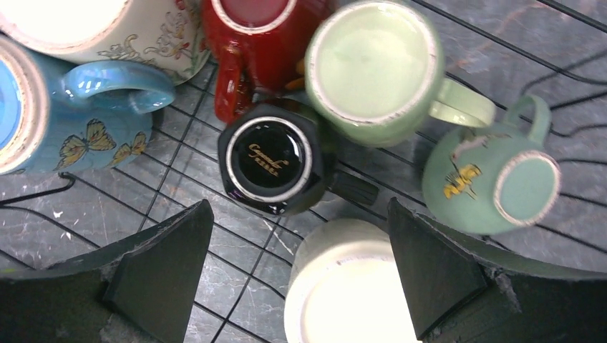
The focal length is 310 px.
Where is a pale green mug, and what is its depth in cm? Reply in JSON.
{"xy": [378, 85], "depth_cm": 17.6}
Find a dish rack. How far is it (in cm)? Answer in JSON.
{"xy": [567, 75], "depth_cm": 27.5}
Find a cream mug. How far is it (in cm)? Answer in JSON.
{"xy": [83, 31], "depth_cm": 17.3}
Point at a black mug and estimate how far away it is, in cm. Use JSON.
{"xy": [277, 146], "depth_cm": 16.9}
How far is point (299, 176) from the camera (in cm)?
16.8
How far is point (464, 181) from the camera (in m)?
0.219
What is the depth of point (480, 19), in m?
0.279
